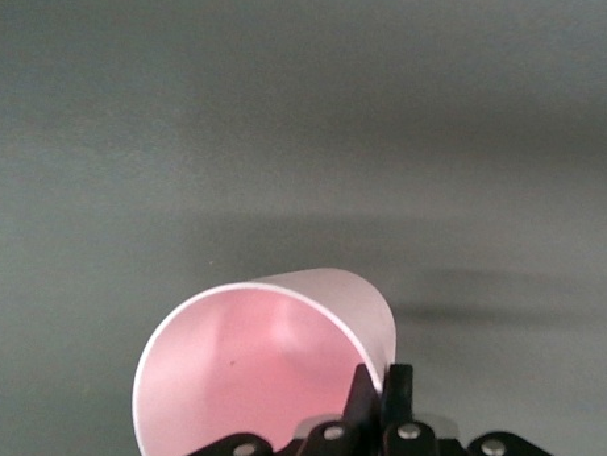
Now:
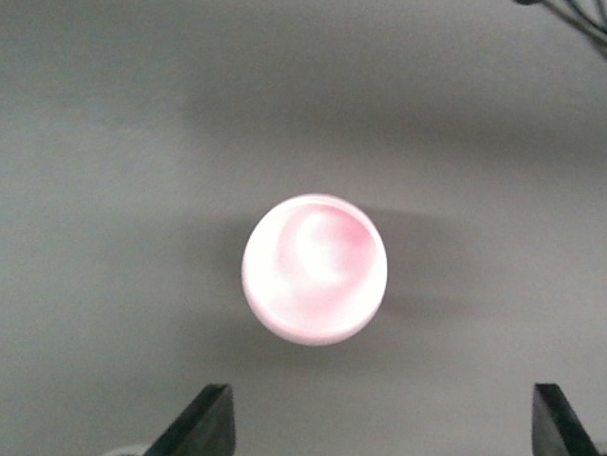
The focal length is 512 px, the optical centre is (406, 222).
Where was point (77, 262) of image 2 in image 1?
[74, 308]
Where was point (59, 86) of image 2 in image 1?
[44, 105]
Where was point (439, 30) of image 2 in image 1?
[485, 8]
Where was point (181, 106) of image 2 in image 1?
[179, 120]
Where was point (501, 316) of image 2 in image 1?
[576, 361]
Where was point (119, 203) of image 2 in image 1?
[116, 238]
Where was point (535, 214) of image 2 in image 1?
out of view
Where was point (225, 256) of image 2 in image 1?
hidden
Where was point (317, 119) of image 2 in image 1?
[340, 127]
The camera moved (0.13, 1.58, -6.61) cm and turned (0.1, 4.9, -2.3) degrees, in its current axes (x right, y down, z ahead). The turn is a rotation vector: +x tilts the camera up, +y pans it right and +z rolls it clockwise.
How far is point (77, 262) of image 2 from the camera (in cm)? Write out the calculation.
In image 1: (74, 308)
Lens distortion: small
Corrected for the turn = (74, 308) rotated by (-0.1, -4.9, 2.3) degrees = (4, 299)
Shift in x = 4 - 77 = -73 px
Pixels from centre = 4 - 406 = -402 px
Depth = (focal length · move right - pixels from centre · move ahead) / shift = (512 · 0.13 - (-402) · (-6.61)) / (-73) = (66.56 - 2657.22) / (-73) = -2590.66 / (-73) = 35.5 cm
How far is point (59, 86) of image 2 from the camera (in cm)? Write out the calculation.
In image 1: (44, 105)
Lens distortion: small
Corrected for the turn = (44, 105) rotated by (-0.1, -4.9, 2.3) degrees = (-20, 82)
Shift in x = -20 - 59 = -79 px
Pixels from centre = -20 - 406 = -426 px
Depth = (focal length · move right - pixels from centre · move ahead) / shift = (512 · 0.13 - (-426) · (-6.61)) / (-79) = (66.56 - 2815.86) / (-79) = -2749.3 / (-79) = 34.8 cm
